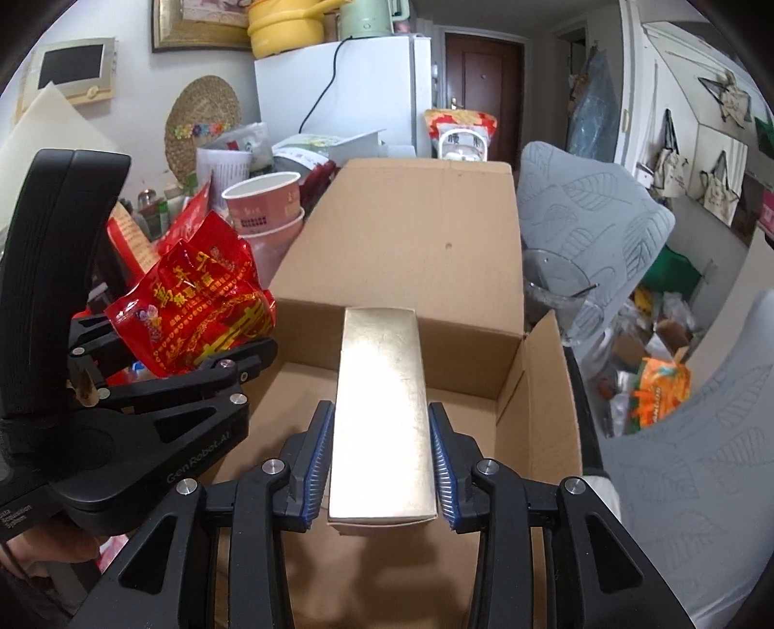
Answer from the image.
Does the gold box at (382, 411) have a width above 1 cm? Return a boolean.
true
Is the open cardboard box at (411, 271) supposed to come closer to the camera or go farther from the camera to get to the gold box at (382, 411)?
closer
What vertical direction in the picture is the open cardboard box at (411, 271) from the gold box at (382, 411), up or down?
up
